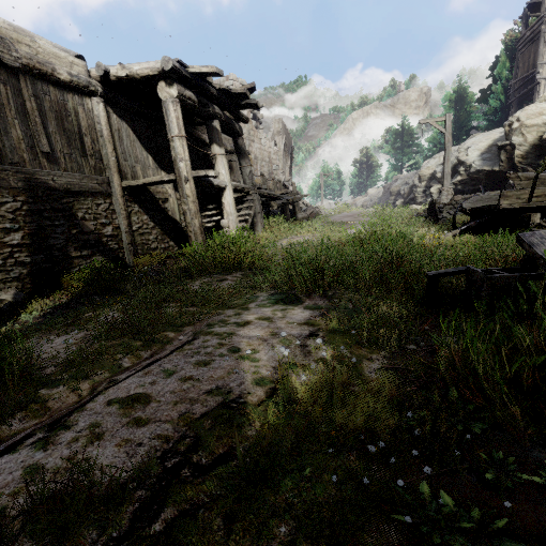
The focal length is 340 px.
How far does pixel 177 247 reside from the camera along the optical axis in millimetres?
11592

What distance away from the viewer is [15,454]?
195cm

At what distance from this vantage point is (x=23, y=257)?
6.57 meters

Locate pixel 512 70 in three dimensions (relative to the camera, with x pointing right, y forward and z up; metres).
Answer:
(22.38, 34.21, 18.91)

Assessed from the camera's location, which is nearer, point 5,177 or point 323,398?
point 323,398

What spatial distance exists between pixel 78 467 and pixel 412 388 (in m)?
2.09

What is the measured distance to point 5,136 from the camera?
259 inches

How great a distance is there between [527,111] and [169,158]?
18.5 meters

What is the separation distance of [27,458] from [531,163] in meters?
23.0

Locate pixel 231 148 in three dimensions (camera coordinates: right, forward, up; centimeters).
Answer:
(-208, 1729, 613)

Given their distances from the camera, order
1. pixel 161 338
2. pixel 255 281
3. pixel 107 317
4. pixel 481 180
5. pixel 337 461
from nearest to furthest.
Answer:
pixel 337 461 < pixel 161 338 < pixel 107 317 < pixel 255 281 < pixel 481 180

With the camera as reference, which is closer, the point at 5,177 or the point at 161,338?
the point at 161,338

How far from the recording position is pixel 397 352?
3.04 m

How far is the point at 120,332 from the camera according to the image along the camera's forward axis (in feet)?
12.0

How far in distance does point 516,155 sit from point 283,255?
17.6 metres

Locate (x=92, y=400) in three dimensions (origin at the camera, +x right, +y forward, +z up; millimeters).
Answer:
(-1362, 2478, -968)

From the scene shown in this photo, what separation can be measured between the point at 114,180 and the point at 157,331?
7.18 meters

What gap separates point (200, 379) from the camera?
2624mm

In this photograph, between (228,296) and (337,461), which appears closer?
(337,461)

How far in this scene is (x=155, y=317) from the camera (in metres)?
4.32

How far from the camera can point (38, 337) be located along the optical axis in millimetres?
3941

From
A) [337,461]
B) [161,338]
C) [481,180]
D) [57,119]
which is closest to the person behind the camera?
[337,461]

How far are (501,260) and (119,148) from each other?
9487 millimetres
